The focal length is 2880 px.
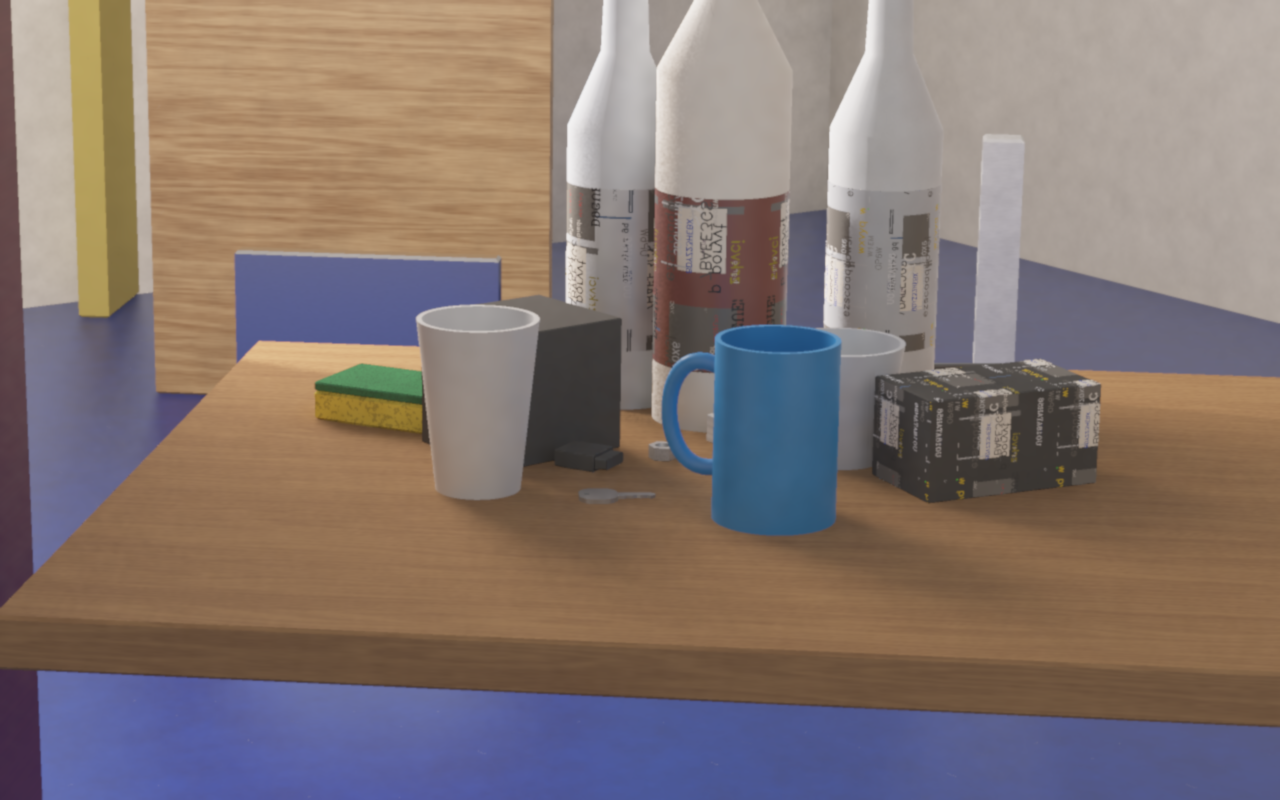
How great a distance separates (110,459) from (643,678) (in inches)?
108.18

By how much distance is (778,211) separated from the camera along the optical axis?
1.870 meters

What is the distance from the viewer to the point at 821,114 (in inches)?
237.38

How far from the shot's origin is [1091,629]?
4.966ft

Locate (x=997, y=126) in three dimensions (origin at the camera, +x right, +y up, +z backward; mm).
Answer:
(697, 533, -5623)

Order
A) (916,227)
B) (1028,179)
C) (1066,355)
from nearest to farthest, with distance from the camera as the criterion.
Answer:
(916,227)
(1066,355)
(1028,179)

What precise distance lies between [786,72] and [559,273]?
3.571 m

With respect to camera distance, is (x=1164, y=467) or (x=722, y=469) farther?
(x=1164, y=467)

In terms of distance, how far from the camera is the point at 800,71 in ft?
19.595

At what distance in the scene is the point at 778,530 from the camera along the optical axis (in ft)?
5.470

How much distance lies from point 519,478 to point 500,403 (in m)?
0.057

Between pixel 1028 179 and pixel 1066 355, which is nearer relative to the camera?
pixel 1066 355

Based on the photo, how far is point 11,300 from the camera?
83.29 inches

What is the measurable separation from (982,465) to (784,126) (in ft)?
0.887

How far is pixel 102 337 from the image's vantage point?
4858mm

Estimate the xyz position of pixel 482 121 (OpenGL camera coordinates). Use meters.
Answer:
(-0.237, 0.419, -4.340)

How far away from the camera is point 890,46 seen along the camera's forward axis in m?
1.913
